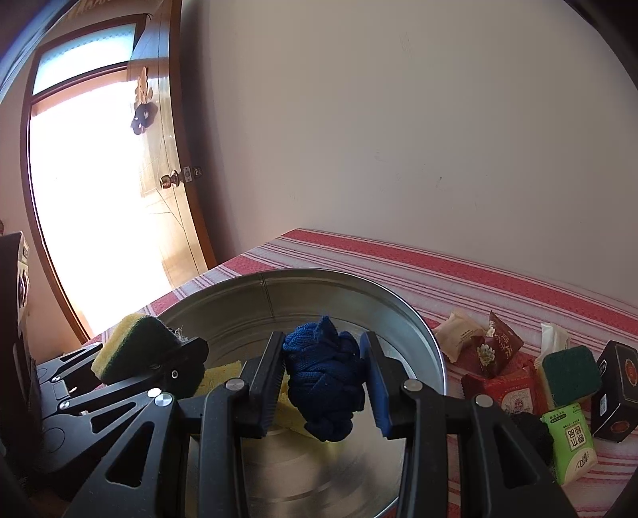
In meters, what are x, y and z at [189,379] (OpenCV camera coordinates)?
(-0.084, 0.068, 0.130)

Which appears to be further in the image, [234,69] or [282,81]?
[234,69]

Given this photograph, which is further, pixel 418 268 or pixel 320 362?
pixel 418 268

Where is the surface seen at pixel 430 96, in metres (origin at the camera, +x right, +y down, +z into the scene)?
(0.177, -0.288, 0.299)

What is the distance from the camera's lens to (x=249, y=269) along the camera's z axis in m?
0.453

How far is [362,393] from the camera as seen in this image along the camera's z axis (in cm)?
9.6

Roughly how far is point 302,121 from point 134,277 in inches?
57.02

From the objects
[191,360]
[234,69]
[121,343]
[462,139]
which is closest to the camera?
[121,343]

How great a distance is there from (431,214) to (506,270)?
0.169 metres

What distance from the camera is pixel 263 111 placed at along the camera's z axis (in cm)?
53.5

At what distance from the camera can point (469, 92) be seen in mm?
254

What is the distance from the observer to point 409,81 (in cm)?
30.5

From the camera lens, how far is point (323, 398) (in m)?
0.091

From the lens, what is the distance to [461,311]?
0.269 m

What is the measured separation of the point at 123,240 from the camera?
1.138 metres

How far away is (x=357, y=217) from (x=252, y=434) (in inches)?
19.33

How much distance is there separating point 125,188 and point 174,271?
621mm
